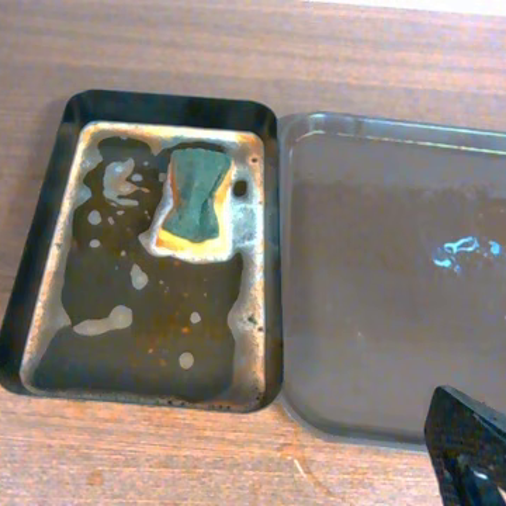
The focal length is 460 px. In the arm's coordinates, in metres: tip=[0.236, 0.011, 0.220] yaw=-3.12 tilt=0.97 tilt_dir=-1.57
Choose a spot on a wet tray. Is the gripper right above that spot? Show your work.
Wet tray: pixel (142, 321)
Spot straight below the gripper: (188, 481)
Offset right in the picture: about -0.038 m
Offset up in the picture: about 0.108 m
Picture right, in the arm's axes = (cos(yaw), sin(yaw)) = (cos(-3.12), sin(-3.12)) = (-1.000, -0.022)
Picture up, in the arm's axes = (-sin(yaw), cos(yaw)) = (0.022, -1.000)
Move = offset right * picture right + offset up * picture up = -0.038 * (-1.000, -0.022) + 0.108 * (0.022, -1.000) = (0.040, -0.107) m
New position = tip + move = (0.236, 0.011) + (0.040, -0.107) = (0.276, -0.096) m
Length of the move = sqrt(0.040^2 + (-0.107)^2) = 0.114 m
Lined up (within 0.02 m)? 0.114 >= 0.02, so no
